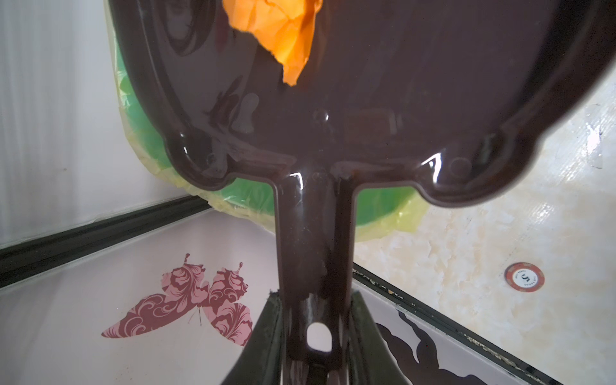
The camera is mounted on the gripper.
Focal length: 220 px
[request] What's the depth to the surface at (116, 190)? No need to be exact. Reply in plain English.
[reply] Somewhere near 0.36 m.
[request] What distance is the surface at (397, 261) from the camera at? No need to be exact. Reply in plain English.
[reply] About 0.36 m.
[request] Report the depth value at the surface at (59, 18). No need to be exact. Reply in plain English.
[reply] 0.23 m, roughly.
[request] Measured from the camera, is the surface at (80, 156) farther than the surface at (150, 337)?
[reply] Yes.
[request] Say the depth of the surface at (210, 373). No need to be exact. Reply in plain English.
[reply] 0.24 m, roughly.
